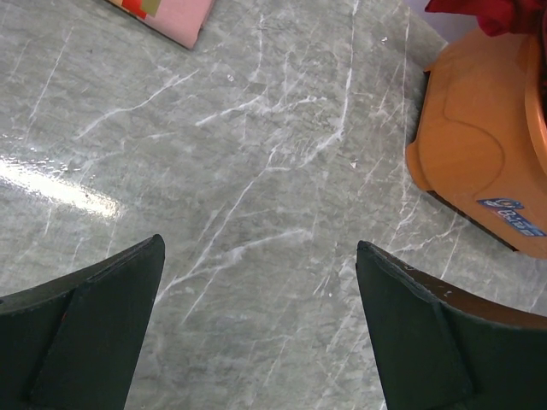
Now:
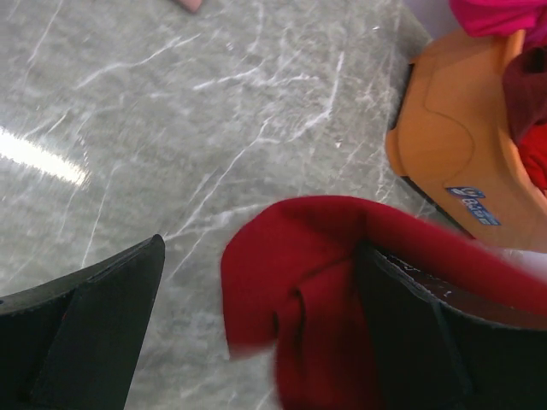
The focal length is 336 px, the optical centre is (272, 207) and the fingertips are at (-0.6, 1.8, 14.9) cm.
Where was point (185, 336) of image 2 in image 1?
[203, 384]
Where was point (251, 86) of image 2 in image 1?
[256, 115]
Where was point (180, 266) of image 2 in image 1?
[193, 308]
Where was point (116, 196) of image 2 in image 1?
[122, 242]
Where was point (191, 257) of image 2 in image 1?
[203, 299]
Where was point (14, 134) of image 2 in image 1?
[18, 190]
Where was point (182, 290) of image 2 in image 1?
[196, 335]
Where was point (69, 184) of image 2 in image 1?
[74, 234]
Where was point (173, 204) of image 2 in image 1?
[182, 245]
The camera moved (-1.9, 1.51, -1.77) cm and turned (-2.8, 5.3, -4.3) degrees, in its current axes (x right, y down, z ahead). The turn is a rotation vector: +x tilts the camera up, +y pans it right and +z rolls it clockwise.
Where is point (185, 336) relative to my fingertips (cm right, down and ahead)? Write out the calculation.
In image 1: (203, 384)
Lens distortion: small
With the camera's turn undone = (203, 384) rotated by (2.8, -5.3, 4.3) degrees = (159, 361)
Parallax in x = 159 - 185 = -26 px
Pixels from centre = 159 - 272 = -113 px
Depth = (focal length × move right - pixels from centre × move ahead) / parallax = (336 × (-1.9) - (-113) × (-1.77)) / (-26) = (-638.4 - 200.01) / (-26) = -838.41 / (-26) = 32.2 cm
Right of the camera ≈ -8.3 cm
Down from the camera ≈ 12.6 cm
Offset = (right, down, depth) - fingertips = (-8.3, 12.6, 32.2) - (-0.6, 1.8, 14.9) = (-7.7, 10.8, 17.3) cm
Between the fingers? no
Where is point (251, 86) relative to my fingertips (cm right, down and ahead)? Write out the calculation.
In image 1: (256, 115)
Lens distortion: small
With the camera's turn undone = (256, 115) rotated by (2.8, -5.3, 4.3) degrees = (232, 94)
Parallax in x = 232 - 251 = -19 px
Pixels from centre = 232 - 272 = -40 px
Depth = (focal length × move right - pixels from centre × move ahead) / parallax = (336 × (-1.9) - (-40) × (-1.77)) / (-19) = (-638.4 - 70.8) / (-19) = -709.2 / (-19) = 37.3 cm
Right of the camera = (x - centre x) × depth / focal length = (251 - 272) × 37.3 / 336 = -2.3 cm
Down from the camera = (y - centre y) × depth / focal length = (86 - 207) × 37.3 / 336 = -13.4 cm
Offset = (right, down, depth) - fingertips = (-2.3, -13.4, 37.3) - (-0.6, 1.8, 14.9) = (-1.7, -15.2, 22.4) cm
Between the fingers? no
